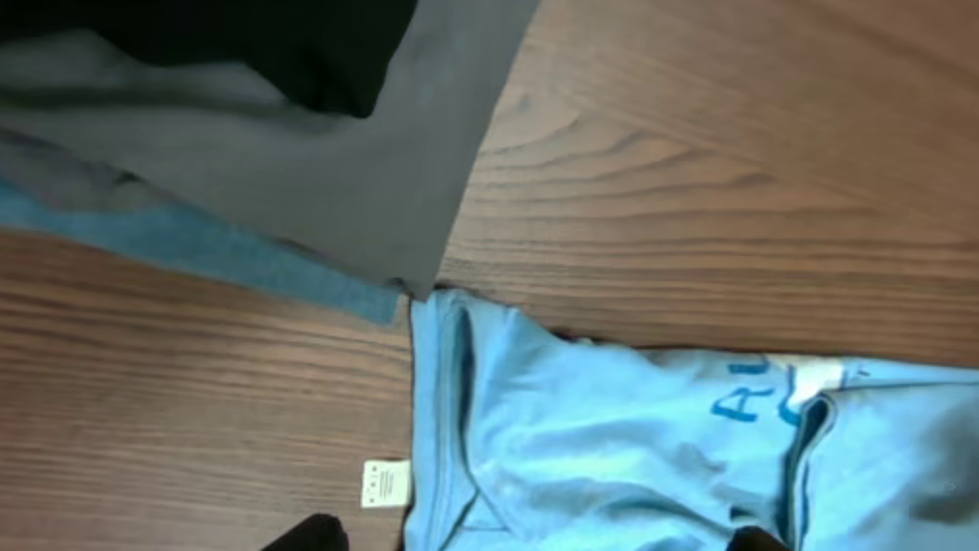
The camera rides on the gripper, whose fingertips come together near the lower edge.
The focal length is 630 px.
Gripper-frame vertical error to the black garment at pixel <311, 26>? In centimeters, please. 7.0 up
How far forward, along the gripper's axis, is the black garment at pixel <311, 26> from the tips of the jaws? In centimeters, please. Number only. 11.3
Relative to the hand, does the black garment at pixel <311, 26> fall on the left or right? left
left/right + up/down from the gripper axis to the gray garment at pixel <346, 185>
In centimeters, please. 6.5 left; 2.1 up
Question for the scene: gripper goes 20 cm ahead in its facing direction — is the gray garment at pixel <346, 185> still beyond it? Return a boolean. False
